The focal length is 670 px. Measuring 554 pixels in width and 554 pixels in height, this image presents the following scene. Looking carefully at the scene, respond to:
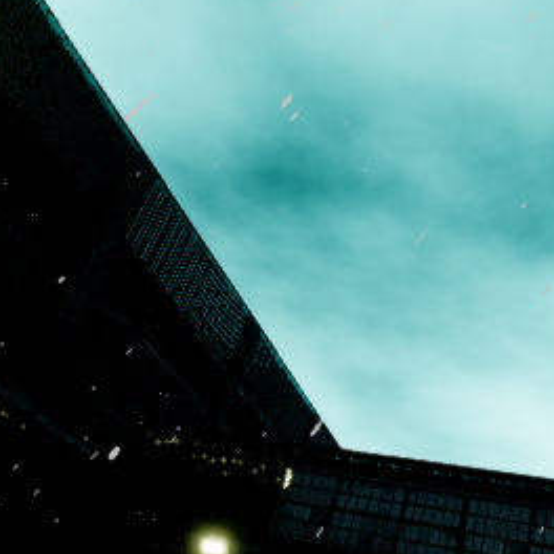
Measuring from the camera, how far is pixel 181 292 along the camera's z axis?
72.1 feet

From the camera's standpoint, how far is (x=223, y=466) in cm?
1442

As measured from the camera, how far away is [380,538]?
12291mm

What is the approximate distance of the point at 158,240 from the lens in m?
20.9

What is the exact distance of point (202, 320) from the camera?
23044 mm

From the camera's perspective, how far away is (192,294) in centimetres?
2249

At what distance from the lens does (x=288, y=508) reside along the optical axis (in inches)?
527

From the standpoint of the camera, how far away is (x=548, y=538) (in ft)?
36.6

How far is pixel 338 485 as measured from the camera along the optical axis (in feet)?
43.7
